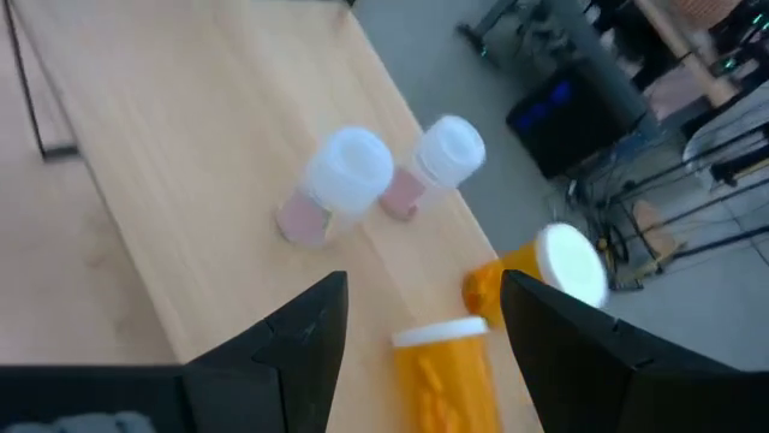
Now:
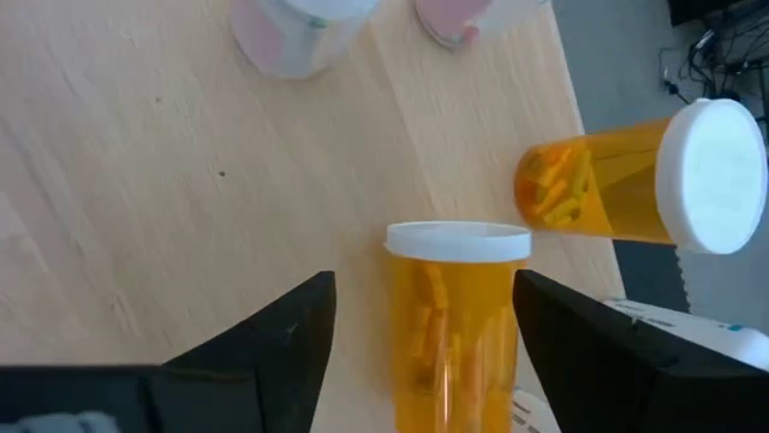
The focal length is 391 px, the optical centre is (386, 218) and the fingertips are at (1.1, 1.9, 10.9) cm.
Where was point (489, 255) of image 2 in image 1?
[462, 329]
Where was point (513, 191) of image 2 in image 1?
[464, 303]
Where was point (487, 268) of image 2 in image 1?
[463, 340]
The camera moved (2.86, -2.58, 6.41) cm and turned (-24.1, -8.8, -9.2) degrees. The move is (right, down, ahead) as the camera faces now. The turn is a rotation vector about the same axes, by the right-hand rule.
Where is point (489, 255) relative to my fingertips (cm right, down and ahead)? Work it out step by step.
In image 1: (462, 329)
Lens distortion: small
Corrected for the turn = (462, 329) rotated by (24.1, 8.8, 9.2) degrees = (518, 178)
Shift in y = 178 - 255 = -77 px
Pixels from centre = 178 - 218 = -40 px
Depth = (focal length * move down - pixels from centre * move ahead) / shift = (391 * (-2.58) - (-40) * 6.41) / (-77) = (-1008.78 - (-256.4)) / (-77) = -752.38 / (-77) = 9.8 cm
Right of the camera = (x - centre x) * depth / focal length = (489 - 386) * 9.8 / 391 = 2.6 cm
Down from the camera = (y - centre y) * depth / focal length = (255 - 218) * 9.8 / 391 = 0.9 cm
From the fingertips = (right, down, depth) - fingertips = (2.6, 0.9, 9.8) - (1.1, 1.9, 10.9) = (1.5, -1.0, -1.1) cm
Between the fingers? maybe
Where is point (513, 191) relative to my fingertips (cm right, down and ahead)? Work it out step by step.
In image 1: (464, 303)
Lens distortion: small
Corrected for the turn = (464, 303) rotated by (24.1, 8.8, 9.2) degrees = (527, 154)
Shift in y = 154 - 191 = -37 px
Pixels from centre = 154 - 218 = -64 px
Depth = (focal length * move down - pixels from centre * move ahead) / shift = (391 * (-2.58) - (-64) * 6.41) / (-37) = (-1008.78 - (-410.24)) / (-37) = -598.54 / (-37) = 16.2 cm
Right of the camera = (x - centre x) * depth / focal length = (513 - 386) * 16.2 / 391 = 5.3 cm
Down from the camera = (y - centre y) * depth / focal length = (191 - 218) * 16.2 / 391 = -1.1 cm
From the fingertips = (right, down, depth) - fingertips = (5.3, -1.1, 16.2) - (1.1, 1.9, 10.9) = (4.2, -3.0, 5.3) cm
Between the fingers? no
